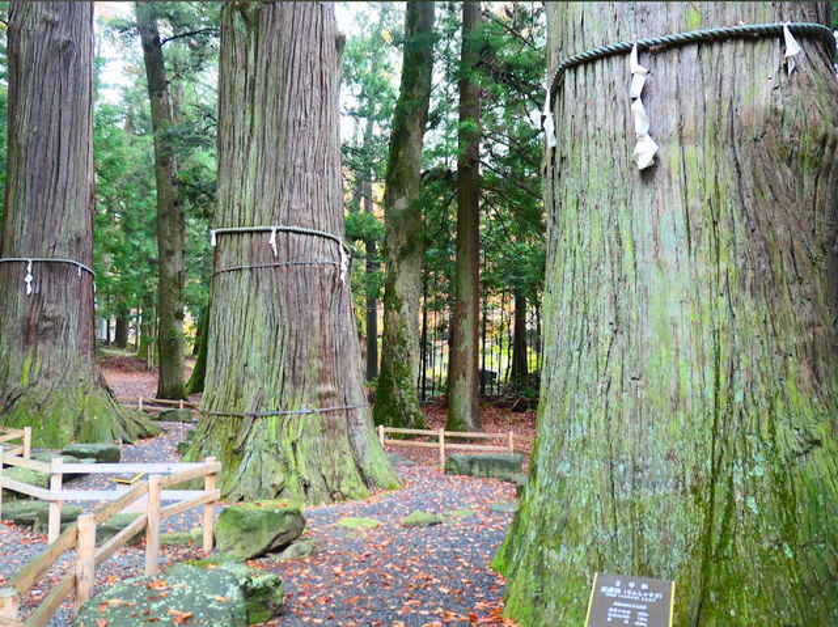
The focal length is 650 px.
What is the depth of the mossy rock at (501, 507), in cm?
673.4
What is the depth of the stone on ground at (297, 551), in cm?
487.1
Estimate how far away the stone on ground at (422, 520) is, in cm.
589.1
